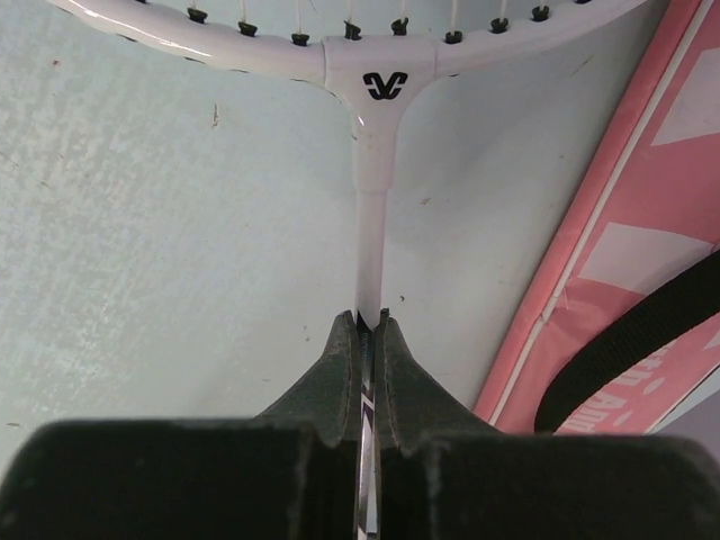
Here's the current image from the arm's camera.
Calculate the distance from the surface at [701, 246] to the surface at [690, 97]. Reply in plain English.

Approximately 2.3in.

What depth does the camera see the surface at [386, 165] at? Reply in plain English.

4.0in or so.

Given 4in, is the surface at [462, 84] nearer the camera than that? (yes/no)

No

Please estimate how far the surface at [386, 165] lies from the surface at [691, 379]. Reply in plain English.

My estimate is 9.1in.

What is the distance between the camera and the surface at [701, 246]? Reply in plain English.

I'd say 6.9in.

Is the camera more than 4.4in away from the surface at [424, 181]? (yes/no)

Yes

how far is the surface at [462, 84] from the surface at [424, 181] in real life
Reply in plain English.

About 1.3in, straight-line.

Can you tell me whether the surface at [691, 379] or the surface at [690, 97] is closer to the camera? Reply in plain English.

The closer one is the surface at [690, 97].

